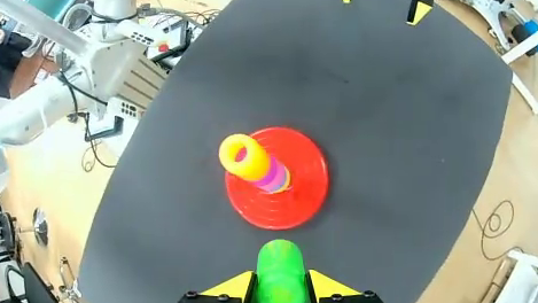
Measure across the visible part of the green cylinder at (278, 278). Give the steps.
True size: about 2.3 cm
Endpoints: (258, 279), (304, 277)
Size in the image = sqrt((304 - 258)^2 + (279 - 277)^2) = 46 px
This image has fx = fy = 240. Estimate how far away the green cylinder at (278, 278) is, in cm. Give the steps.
Distance = focal length * true size / size in the image = 240 * 2.3 / 46 = 12.0 cm
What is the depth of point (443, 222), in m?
0.392
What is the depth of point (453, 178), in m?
0.390
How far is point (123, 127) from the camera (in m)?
0.892
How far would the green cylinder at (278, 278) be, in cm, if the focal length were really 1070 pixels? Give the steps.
Distance = focal length * true size / size in the image = 1070 * 2.3 / 46 = 53.5 cm
